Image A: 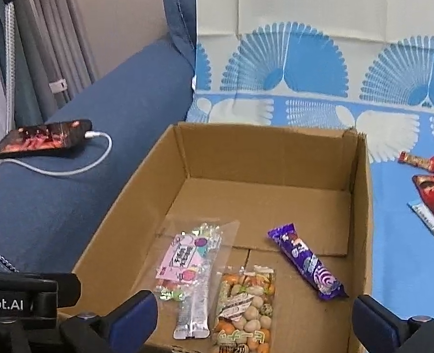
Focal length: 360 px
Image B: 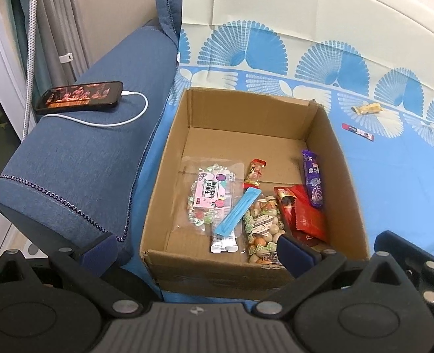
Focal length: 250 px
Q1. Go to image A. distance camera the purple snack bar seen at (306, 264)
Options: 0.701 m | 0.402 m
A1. 0.402 m

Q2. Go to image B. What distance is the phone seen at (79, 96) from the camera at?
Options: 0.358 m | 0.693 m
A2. 0.358 m

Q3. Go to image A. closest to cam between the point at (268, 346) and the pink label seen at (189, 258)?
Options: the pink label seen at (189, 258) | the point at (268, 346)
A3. the point at (268, 346)

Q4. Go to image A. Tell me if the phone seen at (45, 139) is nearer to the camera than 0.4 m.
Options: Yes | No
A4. No

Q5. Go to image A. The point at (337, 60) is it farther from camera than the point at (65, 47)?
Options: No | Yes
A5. No

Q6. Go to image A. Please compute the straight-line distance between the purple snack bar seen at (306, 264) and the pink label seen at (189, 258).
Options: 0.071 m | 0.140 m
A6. 0.140 m

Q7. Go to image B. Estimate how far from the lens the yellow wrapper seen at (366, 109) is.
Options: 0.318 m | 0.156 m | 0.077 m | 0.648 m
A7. 0.648 m

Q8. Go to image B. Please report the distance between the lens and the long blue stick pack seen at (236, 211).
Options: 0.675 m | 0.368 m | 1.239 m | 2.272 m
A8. 0.368 m

